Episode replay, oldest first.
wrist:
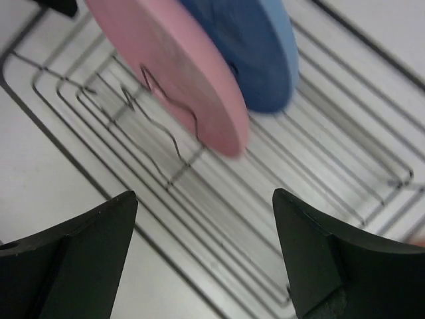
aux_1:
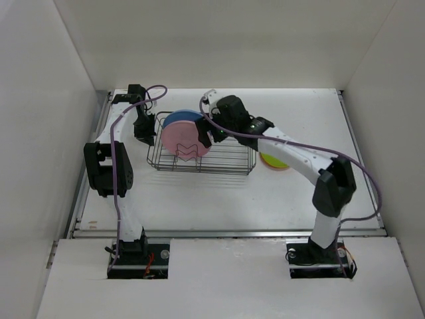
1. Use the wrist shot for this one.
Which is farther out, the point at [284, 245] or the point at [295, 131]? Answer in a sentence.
I'd go with the point at [295, 131].
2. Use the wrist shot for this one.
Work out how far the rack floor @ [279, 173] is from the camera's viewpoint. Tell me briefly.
Close to 31.9 centimeters.
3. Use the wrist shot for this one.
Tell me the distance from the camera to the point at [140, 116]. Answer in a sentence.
I'd estimate 34.2 centimeters.
